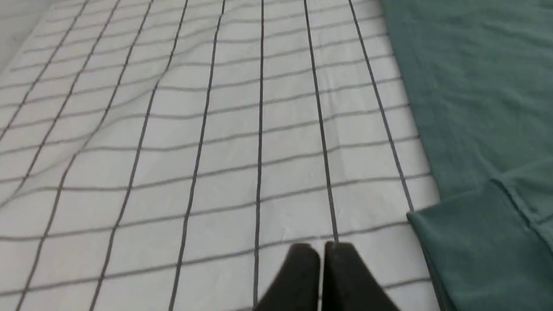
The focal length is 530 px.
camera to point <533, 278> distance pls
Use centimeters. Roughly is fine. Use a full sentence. Seen from the camera, point <533, 278> lies at a depth of 25 cm.
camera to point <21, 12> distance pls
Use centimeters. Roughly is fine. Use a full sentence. Seen from the camera, point <21, 12> lies at a depth of 75 cm.
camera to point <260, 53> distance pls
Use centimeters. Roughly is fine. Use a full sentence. Seen from the camera, point <260, 53> lies at a depth of 51 cm.
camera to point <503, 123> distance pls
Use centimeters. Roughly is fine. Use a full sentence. Seen from the camera, point <503, 123> lies at a depth of 37 cm.
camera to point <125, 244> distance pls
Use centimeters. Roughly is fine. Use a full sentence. Seen from the camera, point <125, 244> lies at a depth of 35 cm.
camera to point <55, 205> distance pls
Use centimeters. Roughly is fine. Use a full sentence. Seen from the camera, point <55, 205> lies at a depth of 39 cm.
